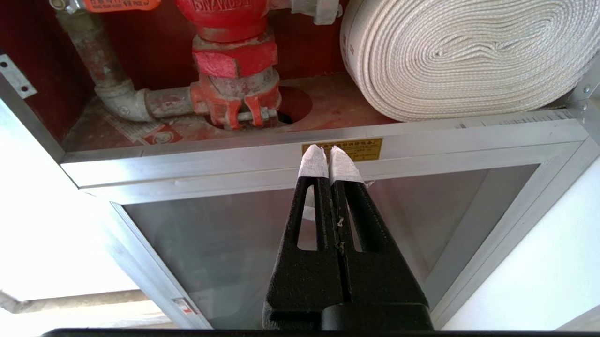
deeper object, the small yellow label at (363, 149) vs the surface at (325, 86)	surface at (325, 86)
deeper object, the surface at (460, 227) vs the surface at (296, 145)	surface at (460, 227)
deeper object, the surface at (272, 93) vs the surface at (57, 276)	surface at (57, 276)
the surface at (73, 118) camera depth (m)	0.382
Euclidean the small yellow label at (363, 149)–the surface at (298, 113) (m)	0.094
the surface at (298, 113) distance from viewpoint (m)	0.384
